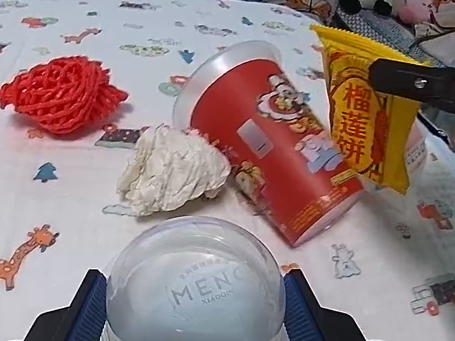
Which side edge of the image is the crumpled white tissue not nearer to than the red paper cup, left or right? Right.
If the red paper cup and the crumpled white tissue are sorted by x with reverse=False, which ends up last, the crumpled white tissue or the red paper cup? The red paper cup.
